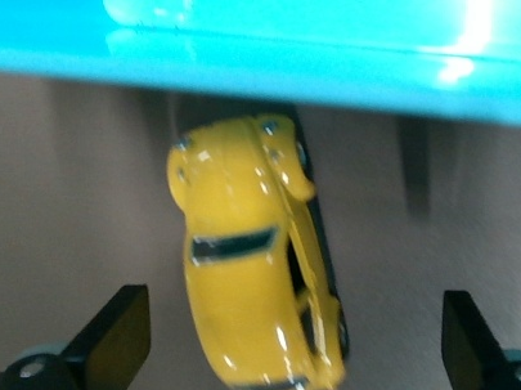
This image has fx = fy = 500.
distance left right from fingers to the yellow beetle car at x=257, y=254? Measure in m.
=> Centering the tool tip on the yellow beetle car at x=257, y=254 calls for a sideways translation of 0.012 m left.
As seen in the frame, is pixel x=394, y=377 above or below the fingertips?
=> In the frame, pixel x=394, y=377 is below the fingertips.
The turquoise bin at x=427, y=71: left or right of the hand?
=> In this image, the turquoise bin at x=427, y=71 sits on the gripper's right.
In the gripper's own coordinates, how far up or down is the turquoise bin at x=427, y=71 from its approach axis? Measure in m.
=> In the gripper's own frame, the vertical correction needed to align with the turquoise bin at x=427, y=71 is 0.081 m up.
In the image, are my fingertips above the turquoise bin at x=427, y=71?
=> No.
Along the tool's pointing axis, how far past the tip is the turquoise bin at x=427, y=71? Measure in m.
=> The approach-axis offset between the TCP and the turquoise bin at x=427, y=71 is 0.006 m.
